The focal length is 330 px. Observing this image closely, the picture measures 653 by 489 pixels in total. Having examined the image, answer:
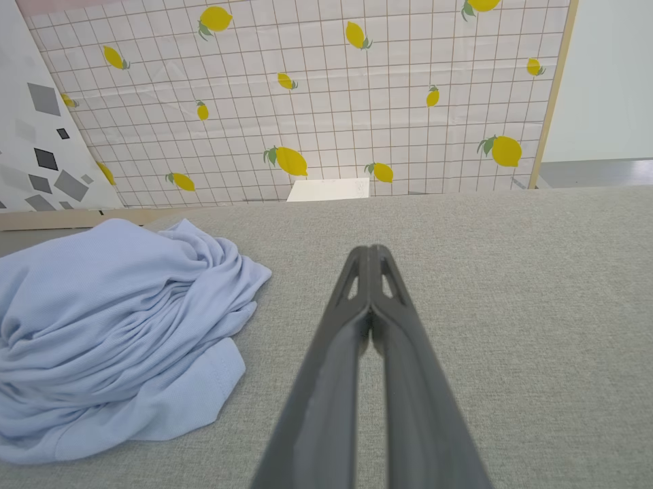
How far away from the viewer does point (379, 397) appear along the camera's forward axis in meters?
0.221

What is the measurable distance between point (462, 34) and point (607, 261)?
2.110 feet

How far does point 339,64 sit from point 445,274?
0.662 meters

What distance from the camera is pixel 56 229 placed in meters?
1.211

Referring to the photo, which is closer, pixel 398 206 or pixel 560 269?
pixel 560 269

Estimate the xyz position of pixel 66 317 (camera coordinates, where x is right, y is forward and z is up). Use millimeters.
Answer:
(-156, 210, -44)

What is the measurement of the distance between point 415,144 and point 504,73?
0.264m

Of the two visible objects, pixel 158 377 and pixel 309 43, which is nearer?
pixel 158 377

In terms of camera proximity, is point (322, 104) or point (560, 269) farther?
point (322, 104)

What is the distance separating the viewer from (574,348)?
220 millimetres

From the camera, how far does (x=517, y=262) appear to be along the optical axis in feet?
0.965

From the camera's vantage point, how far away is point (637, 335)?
0.219m

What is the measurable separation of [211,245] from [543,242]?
1.085 feet

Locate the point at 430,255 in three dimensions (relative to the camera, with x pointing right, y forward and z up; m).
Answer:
(0.102, 0.319, -0.011)

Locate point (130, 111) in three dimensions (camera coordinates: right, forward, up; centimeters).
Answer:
(-52.2, 90.6, 35.6)

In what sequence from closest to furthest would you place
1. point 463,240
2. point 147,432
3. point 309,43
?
point 147,432, point 463,240, point 309,43

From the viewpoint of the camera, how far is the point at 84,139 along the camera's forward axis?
97.4 cm

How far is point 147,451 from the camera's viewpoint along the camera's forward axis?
22.1cm

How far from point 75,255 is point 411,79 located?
2.527 feet

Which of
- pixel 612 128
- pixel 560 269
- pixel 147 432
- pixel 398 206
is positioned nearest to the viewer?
pixel 147 432

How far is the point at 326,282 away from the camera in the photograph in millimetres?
312

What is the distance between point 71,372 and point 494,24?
2.941 feet

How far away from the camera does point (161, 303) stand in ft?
0.827
